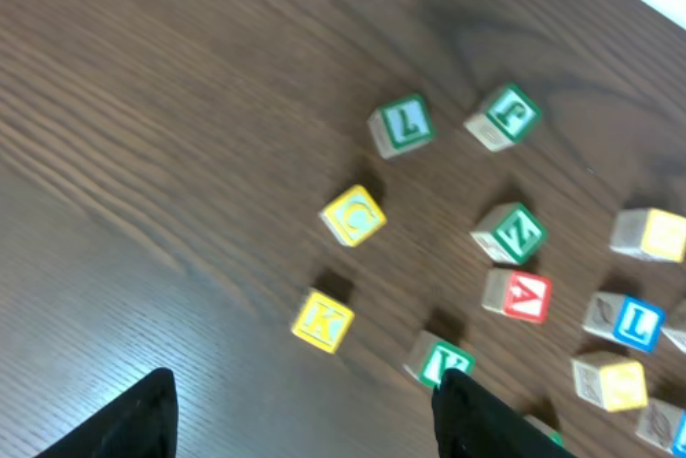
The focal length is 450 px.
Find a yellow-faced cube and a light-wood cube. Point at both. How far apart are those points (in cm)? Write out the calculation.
Yellow-faced cube: at (352, 216), depth ≈ 28.7 cm
Light-wood cube: at (609, 374), depth ≈ 29.7 cm
Gap in the image plane ≈ 20.4 cm
Depth gap = 29.7 − 28.7 = 1.0 cm
Straight-line distance = √(gap in the image plane² + depth gap²) = √(20.4² + 1.0²) = 20.4 cm
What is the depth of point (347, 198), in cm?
28.5
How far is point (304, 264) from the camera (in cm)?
31.3
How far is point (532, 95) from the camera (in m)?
0.326
